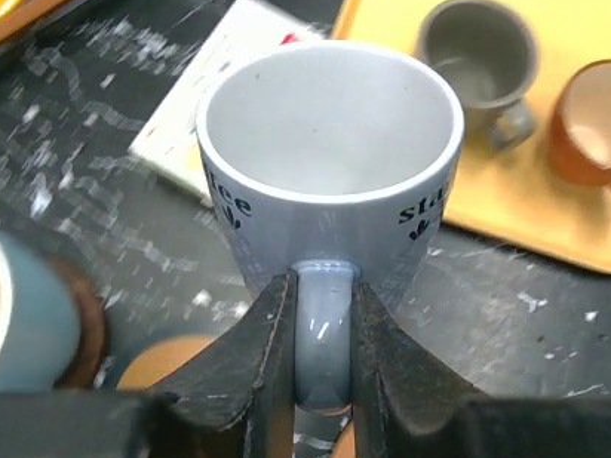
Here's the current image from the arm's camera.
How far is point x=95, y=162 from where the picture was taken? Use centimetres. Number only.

34.3

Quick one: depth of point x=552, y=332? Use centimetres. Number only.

31.8

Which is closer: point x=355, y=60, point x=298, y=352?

point x=298, y=352

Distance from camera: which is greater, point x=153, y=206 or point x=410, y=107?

point x=153, y=206

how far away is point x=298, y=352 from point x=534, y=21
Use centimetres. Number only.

32.2

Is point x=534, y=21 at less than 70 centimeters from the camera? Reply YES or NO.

YES

